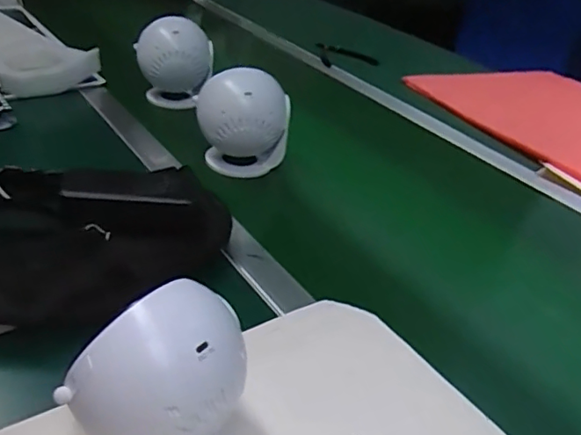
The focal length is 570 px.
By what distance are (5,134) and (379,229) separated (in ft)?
1.933

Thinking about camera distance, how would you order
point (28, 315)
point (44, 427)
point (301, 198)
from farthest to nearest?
point (301, 198) > point (28, 315) > point (44, 427)

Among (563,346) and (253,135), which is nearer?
(253,135)

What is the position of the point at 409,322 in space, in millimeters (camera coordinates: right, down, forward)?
(218, 193, 1073)

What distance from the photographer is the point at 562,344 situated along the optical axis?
1170 mm

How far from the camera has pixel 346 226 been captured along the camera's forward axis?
887mm

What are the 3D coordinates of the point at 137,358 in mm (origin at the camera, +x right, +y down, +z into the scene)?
(-82, 75, 301)

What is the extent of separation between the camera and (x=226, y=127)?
0.678m

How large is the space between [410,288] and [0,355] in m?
0.774

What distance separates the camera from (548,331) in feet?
3.864

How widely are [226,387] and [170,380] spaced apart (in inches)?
1.39

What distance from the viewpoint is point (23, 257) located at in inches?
19.38

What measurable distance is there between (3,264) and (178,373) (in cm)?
26.5

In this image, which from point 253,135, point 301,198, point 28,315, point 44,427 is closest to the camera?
point 44,427

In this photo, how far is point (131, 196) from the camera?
21.31 inches

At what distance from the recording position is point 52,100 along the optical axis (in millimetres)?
840

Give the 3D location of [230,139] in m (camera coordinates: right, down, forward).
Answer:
(-0.073, -0.095, 0.692)

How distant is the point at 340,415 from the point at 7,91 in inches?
27.05

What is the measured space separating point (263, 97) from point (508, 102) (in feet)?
2.296

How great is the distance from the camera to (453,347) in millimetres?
1183

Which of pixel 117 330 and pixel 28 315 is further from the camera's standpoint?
pixel 28 315

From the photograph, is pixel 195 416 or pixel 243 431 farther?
pixel 243 431

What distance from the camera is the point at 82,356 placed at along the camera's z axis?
0.307m
